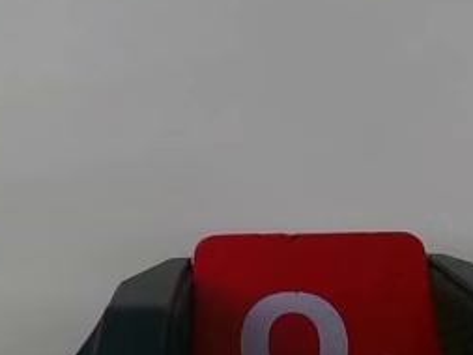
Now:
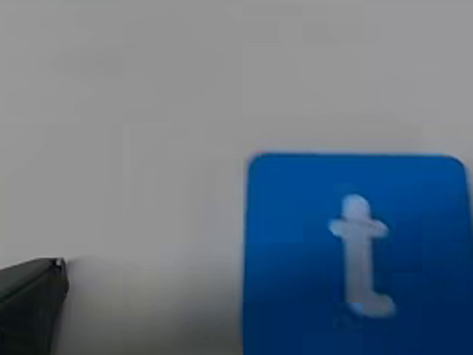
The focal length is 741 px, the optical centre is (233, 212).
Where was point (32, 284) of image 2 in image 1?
on the gripper
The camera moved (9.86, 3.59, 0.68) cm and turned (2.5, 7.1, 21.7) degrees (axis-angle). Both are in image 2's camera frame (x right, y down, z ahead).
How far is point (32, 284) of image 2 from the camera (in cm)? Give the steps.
Match in image 1: it moves with the camera, so can't triangulate
Depth ~ 8.8 cm
